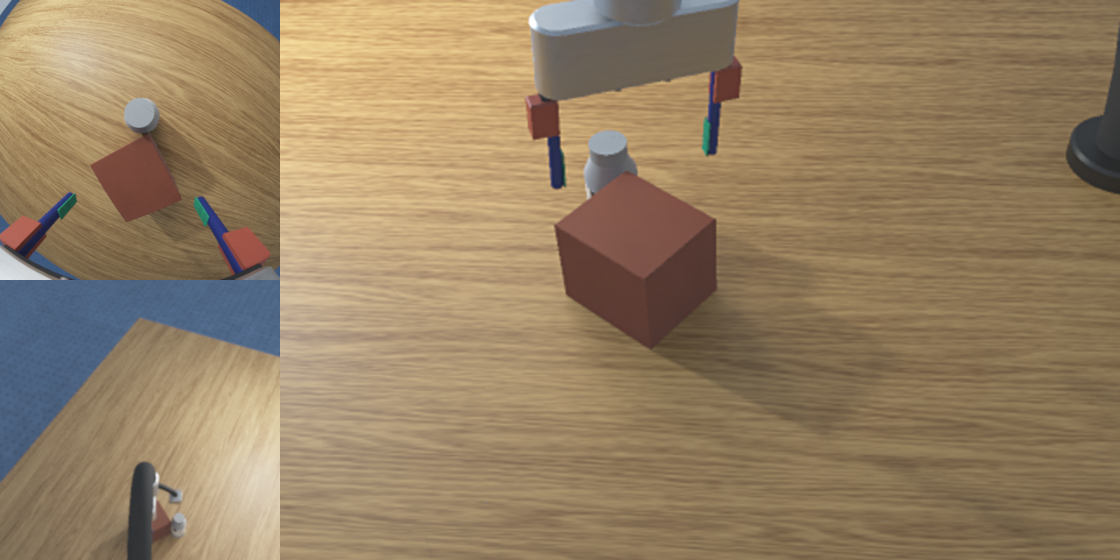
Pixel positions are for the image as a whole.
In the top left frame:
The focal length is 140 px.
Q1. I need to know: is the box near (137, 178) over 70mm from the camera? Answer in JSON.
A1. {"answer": true}

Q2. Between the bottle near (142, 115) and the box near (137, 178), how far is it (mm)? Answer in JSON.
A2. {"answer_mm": 71}

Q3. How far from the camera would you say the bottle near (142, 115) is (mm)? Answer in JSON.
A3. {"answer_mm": 135}

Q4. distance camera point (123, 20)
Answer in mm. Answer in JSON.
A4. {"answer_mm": 215}

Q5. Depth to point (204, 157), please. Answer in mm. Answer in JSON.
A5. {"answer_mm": 220}

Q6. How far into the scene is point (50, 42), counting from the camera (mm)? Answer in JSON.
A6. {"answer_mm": 235}

